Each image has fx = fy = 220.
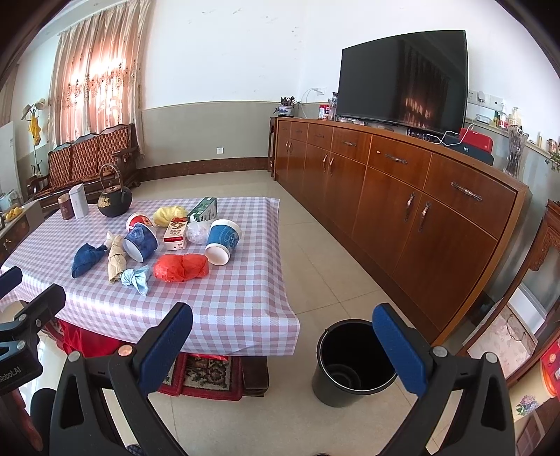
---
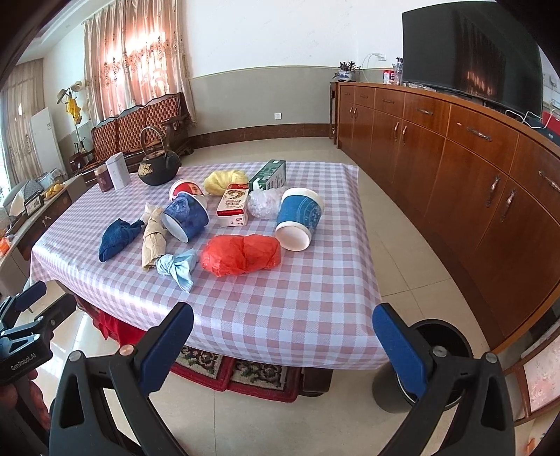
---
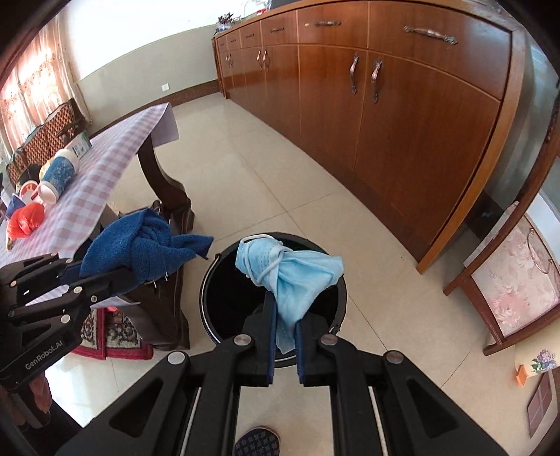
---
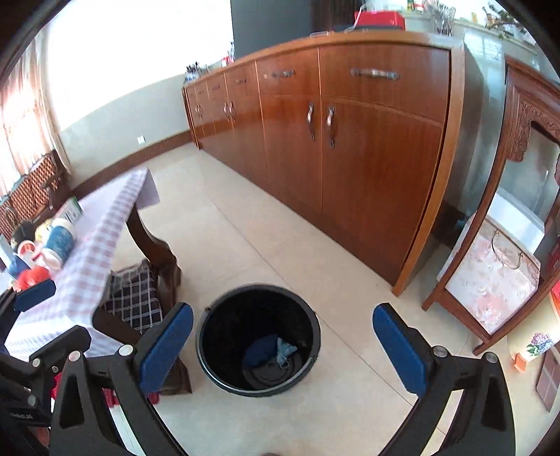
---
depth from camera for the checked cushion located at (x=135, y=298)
approximately 23.2 inches
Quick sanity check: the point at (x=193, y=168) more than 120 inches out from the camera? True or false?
false
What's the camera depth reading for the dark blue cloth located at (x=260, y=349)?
approximately 21.9 inches
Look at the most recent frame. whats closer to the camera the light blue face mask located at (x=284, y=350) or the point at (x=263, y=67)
the light blue face mask located at (x=284, y=350)
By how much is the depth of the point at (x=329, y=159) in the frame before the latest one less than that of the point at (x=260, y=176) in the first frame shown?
70.9 inches
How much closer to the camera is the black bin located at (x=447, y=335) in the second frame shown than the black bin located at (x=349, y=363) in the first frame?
10.2 inches
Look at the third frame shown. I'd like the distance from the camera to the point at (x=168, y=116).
approximately 19.3 inches
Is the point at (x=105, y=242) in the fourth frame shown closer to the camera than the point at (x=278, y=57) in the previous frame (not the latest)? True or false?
true
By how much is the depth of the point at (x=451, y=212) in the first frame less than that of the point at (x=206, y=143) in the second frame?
75.3 inches
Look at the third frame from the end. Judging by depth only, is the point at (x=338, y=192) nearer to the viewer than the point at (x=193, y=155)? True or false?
true
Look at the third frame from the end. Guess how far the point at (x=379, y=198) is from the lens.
approximately 52.5 inches
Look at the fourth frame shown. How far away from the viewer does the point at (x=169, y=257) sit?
approximately 28.5 inches
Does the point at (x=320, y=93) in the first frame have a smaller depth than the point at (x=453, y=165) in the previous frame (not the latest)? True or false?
false
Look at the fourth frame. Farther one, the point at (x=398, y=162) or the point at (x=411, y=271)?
the point at (x=411, y=271)
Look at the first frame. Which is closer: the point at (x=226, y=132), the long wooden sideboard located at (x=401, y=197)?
the long wooden sideboard located at (x=401, y=197)
